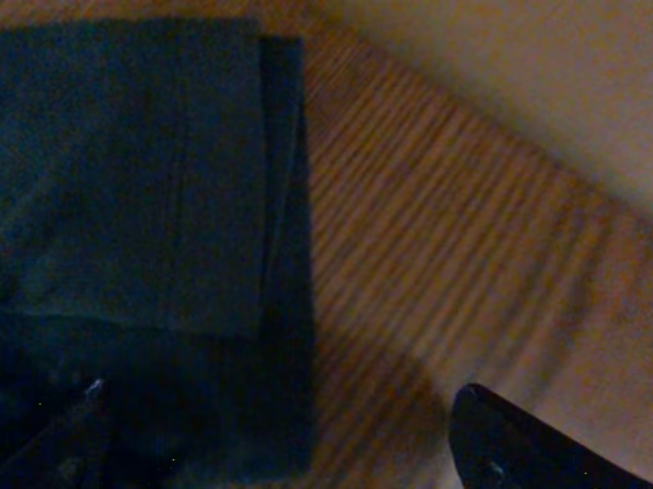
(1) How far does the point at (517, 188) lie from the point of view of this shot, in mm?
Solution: Along the camera's viewing axis, the point at (517, 188) is 121mm out.
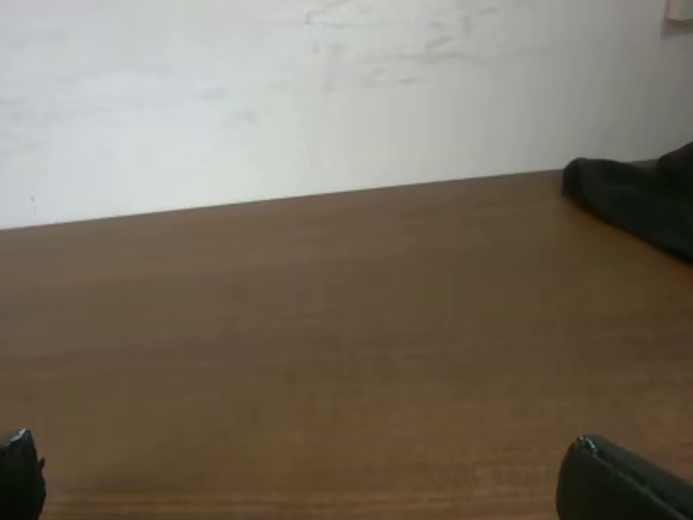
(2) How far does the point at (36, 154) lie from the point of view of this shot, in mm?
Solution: Along the camera's viewing axis, the point at (36, 154) is 582mm out.
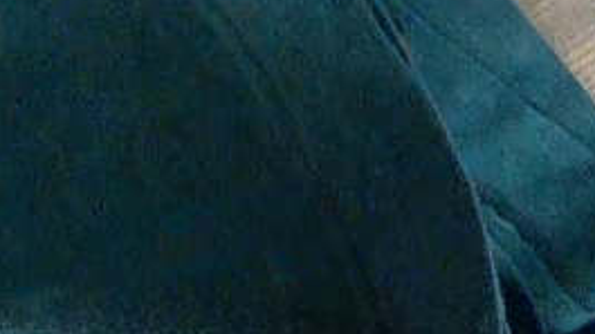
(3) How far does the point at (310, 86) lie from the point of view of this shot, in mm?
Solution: Along the camera's viewing axis, the point at (310, 86) is 152mm out.
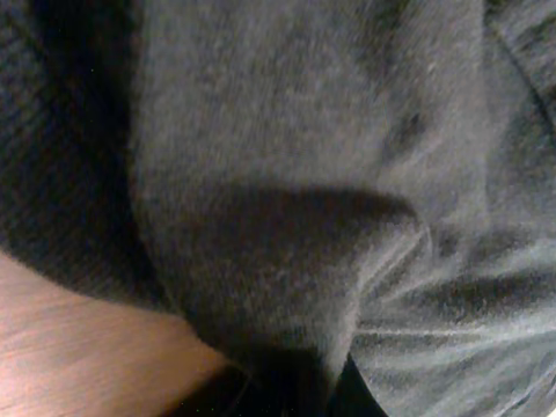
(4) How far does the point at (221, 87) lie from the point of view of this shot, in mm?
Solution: Along the camera's viewing axis, the point at (221, 87) is 73mm out.
